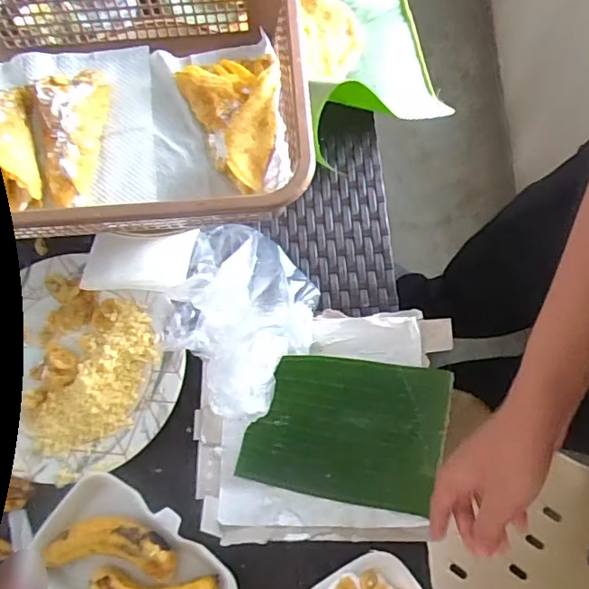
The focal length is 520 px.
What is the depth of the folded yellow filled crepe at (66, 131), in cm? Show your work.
Opposite edges: (62, 74), (67, 207)
Physical size ≈ 12.7 cm
Size in pixels = √((67 − 62)² + (207 − 74)²) = 133 px
Distance = focal length × physical size / size in pixels = 520 × 12.7 / 133 = 49.7 cm
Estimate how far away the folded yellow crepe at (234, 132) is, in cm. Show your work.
Opposite edges: (244, 60), (245, 194)
Physical size ≈ 12.8 cm
Size in pixels = √((245 − 244)² + (194 − 60)²) = 134 px
Distance = focal length × physical size / size in pixels = 520 × 12.8 / 134 = 49.7 cm
